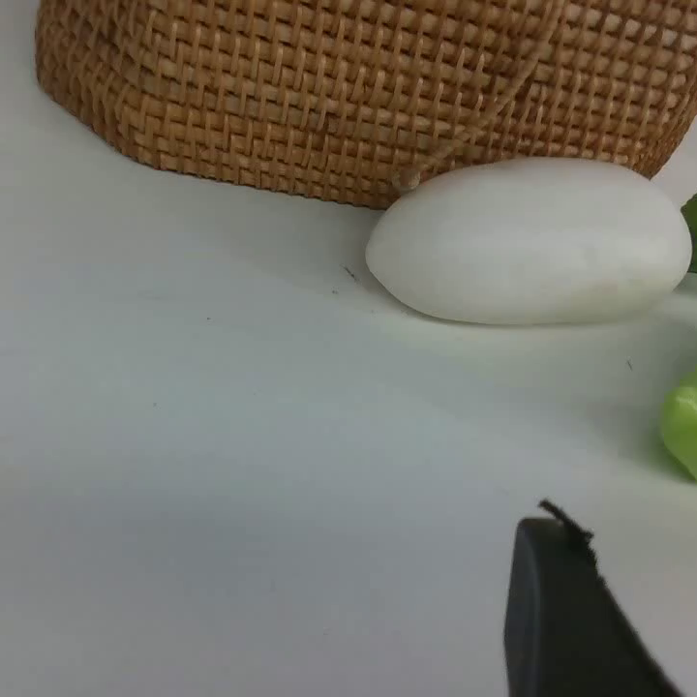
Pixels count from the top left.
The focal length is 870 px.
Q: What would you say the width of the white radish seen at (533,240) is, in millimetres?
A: That'd be about 57 mm.
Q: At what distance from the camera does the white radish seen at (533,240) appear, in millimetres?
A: It's 291 mm away.
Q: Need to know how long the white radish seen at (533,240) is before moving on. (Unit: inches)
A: Roughly 5 in.
